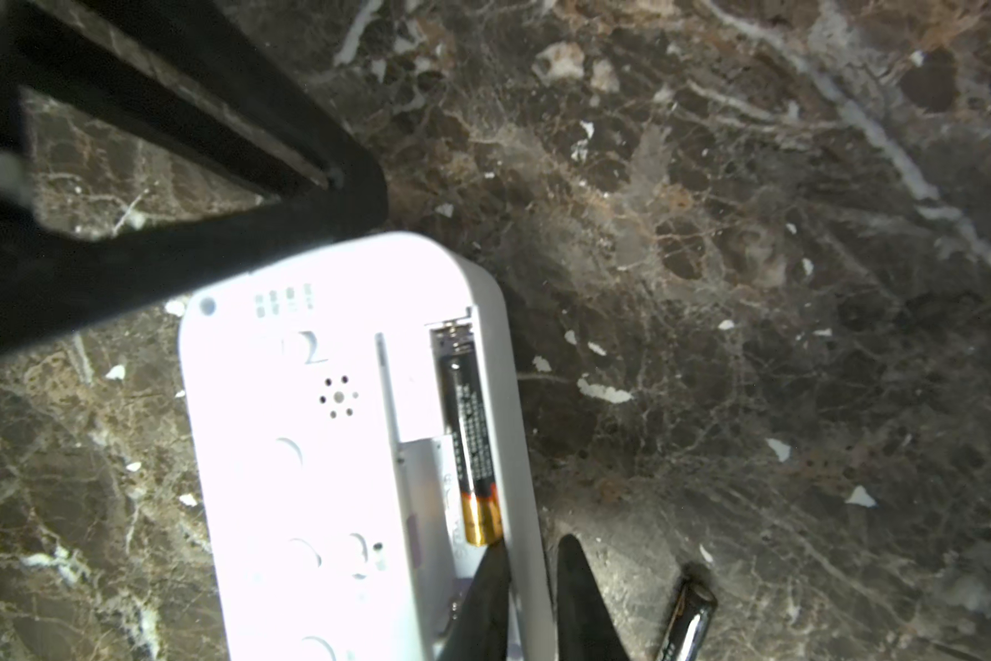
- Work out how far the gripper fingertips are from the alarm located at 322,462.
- ~2.2 inches
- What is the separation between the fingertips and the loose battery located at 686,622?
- ~2.4 inches
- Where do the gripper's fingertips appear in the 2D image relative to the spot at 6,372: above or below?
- below
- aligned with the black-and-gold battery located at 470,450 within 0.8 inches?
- no
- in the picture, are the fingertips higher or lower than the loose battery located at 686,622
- higher
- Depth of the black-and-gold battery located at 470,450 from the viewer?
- ~3.4 inches
